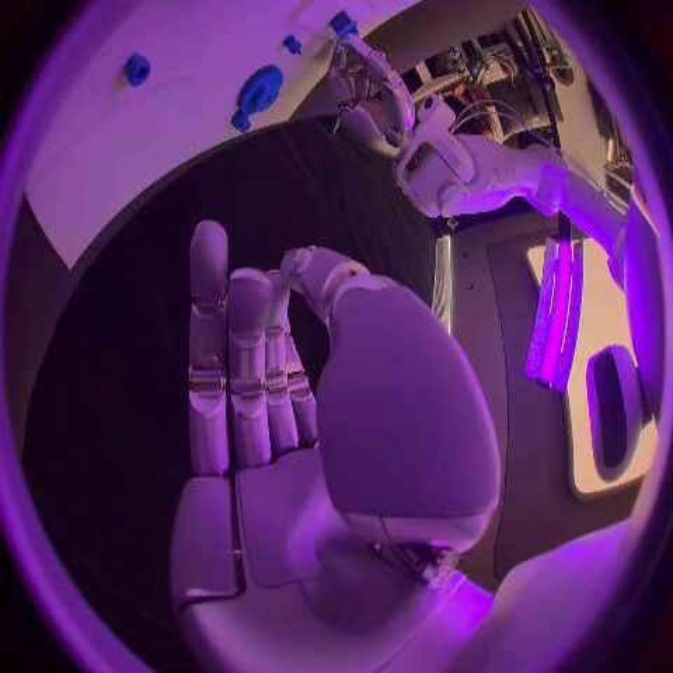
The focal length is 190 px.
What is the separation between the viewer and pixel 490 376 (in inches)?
46.41

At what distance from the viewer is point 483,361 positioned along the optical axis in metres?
1.28

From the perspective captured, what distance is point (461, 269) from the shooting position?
188.3 cm

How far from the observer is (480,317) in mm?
1463

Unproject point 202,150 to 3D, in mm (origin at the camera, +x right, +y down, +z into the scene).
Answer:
(-154, -176, 150)

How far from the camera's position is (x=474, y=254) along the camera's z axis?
5.971 ft

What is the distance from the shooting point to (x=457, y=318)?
1.66 meters

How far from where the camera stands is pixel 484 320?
4.630ft

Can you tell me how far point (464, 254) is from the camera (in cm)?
195.1

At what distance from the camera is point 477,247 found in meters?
1.83
